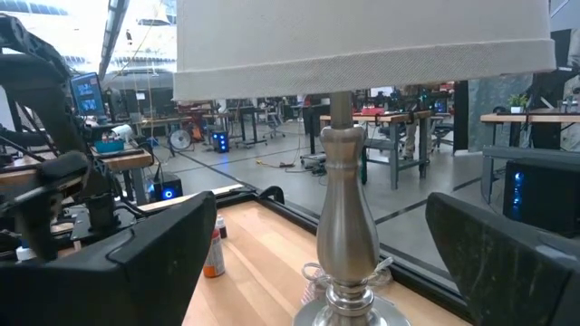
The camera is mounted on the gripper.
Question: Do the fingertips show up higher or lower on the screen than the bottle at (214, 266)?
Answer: higher

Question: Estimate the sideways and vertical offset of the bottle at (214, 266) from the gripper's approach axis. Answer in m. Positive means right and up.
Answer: [-0.133, -0.270]

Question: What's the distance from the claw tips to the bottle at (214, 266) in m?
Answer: 0.418

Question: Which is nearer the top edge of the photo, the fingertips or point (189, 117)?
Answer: point (189, 117)

